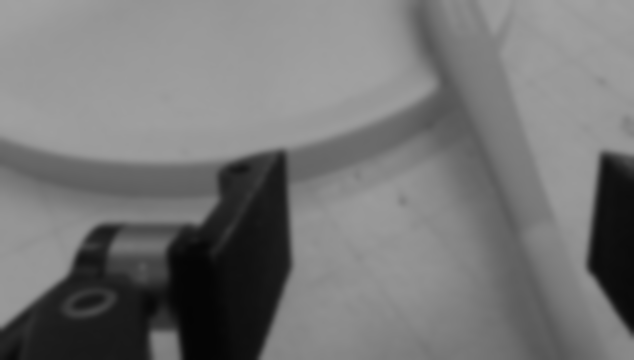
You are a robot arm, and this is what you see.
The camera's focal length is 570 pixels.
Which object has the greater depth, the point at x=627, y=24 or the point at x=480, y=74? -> The point at x=627, y=24.
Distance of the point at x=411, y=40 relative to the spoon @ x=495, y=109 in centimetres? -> 3.8 centimetres.
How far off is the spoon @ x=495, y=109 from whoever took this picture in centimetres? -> 14.6 centimetres.
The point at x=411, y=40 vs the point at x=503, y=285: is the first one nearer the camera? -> No.
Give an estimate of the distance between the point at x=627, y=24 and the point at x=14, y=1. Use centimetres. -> 20.5 centimetres.
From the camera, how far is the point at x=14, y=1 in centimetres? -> 19.1 centimetres.
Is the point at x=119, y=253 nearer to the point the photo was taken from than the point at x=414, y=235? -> Yes.
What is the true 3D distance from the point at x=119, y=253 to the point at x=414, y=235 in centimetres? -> 7.9 centimetres.
